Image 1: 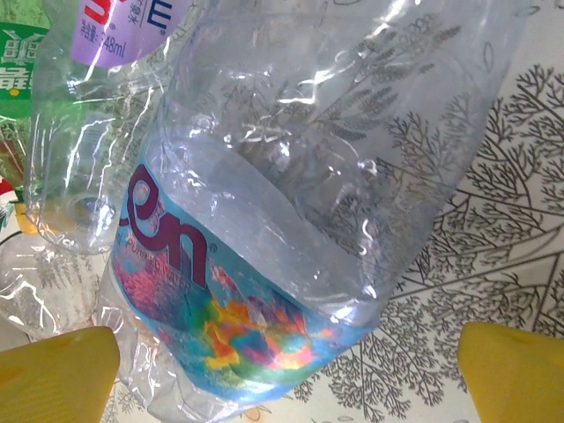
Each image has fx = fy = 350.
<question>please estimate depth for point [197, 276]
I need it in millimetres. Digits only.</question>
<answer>96</answer>
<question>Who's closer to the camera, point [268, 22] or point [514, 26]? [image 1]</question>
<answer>point [514, 26]</answer>
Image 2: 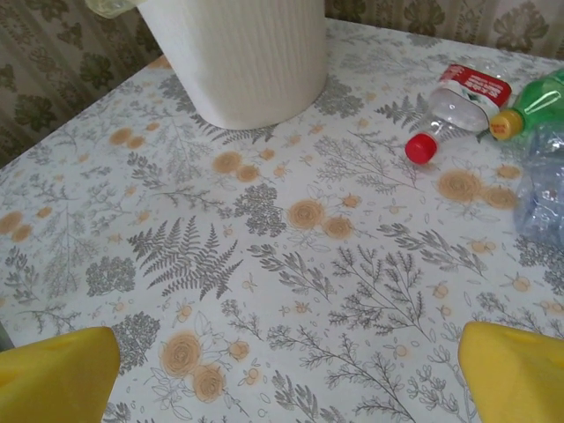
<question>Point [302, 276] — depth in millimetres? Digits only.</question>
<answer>352</answer>
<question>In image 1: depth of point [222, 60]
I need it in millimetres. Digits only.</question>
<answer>135</answer>
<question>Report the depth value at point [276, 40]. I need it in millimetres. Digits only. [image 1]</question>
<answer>120</answer>
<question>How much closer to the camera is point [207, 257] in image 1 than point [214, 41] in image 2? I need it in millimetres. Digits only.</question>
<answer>297</answer>
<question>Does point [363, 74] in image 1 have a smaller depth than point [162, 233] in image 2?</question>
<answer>Yes</answer>
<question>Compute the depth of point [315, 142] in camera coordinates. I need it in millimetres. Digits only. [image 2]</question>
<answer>463</answer>
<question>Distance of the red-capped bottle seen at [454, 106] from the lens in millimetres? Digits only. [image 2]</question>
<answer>400</answer>
